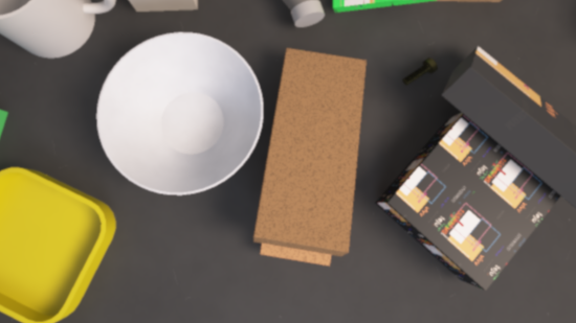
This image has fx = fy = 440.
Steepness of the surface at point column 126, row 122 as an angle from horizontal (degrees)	55
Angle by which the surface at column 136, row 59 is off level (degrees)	56
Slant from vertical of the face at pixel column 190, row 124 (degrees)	90
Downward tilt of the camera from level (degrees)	84
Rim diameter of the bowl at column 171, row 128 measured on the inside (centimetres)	14
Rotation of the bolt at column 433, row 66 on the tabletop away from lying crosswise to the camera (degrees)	33
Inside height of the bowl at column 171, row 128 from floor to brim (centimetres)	6
